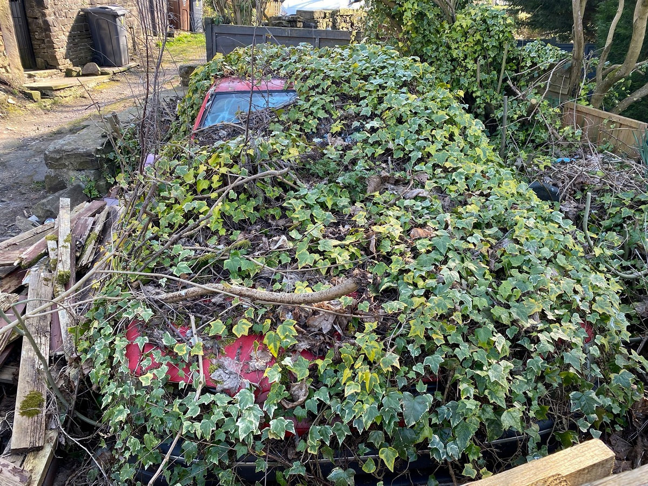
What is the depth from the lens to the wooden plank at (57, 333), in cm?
340.0
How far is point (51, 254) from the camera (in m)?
3.984
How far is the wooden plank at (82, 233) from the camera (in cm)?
424.6
